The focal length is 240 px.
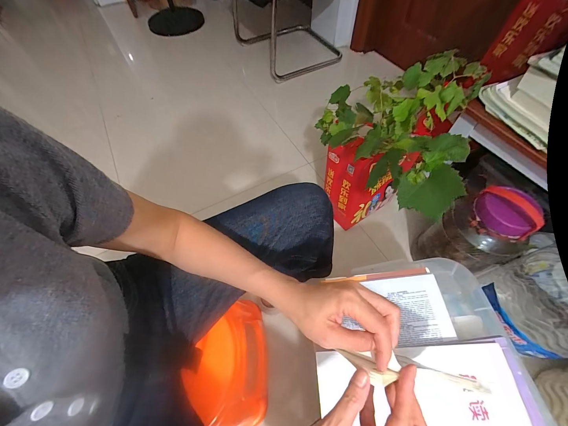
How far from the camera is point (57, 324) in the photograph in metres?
0.180

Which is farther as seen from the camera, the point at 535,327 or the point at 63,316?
the point at 535,327

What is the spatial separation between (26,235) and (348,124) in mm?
653

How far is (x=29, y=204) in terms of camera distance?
172mm

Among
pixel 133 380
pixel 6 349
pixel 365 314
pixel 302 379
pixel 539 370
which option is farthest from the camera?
pixel 302 379

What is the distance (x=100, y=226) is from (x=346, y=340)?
0.269m

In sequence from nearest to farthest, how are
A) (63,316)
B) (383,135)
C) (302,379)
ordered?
1. (63,316)
2. (383,135)
3. (302,379)

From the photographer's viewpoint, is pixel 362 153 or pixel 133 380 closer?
pixel 133 380

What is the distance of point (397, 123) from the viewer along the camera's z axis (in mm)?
533

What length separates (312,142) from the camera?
116.8cm

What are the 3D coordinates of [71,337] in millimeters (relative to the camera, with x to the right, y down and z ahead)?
(-162, 95, 187)

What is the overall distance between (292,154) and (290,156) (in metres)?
0.016

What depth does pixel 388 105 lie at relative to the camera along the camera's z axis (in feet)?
1.925

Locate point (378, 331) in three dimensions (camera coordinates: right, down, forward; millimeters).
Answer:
(91, 114, 233)

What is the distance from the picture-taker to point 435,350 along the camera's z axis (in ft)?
1.313

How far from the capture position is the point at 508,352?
0.387m

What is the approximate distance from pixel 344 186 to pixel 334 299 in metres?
0.561

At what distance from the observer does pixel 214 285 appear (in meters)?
0.413

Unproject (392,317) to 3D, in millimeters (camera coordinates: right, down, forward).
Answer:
(111, 107, 249)

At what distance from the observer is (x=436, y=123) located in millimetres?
604

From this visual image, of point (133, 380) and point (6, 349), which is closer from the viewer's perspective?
point (6, 349)

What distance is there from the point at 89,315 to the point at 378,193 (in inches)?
32.05

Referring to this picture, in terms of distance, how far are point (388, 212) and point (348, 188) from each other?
11.04 inches
